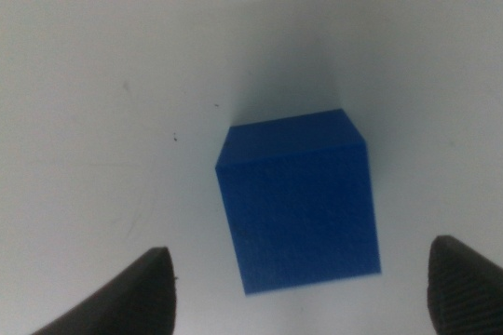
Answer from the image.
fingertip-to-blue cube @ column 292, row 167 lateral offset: Left: 0.004 metres
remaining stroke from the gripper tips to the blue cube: 0.018 metres
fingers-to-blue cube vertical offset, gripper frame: Up: 0.024 metres
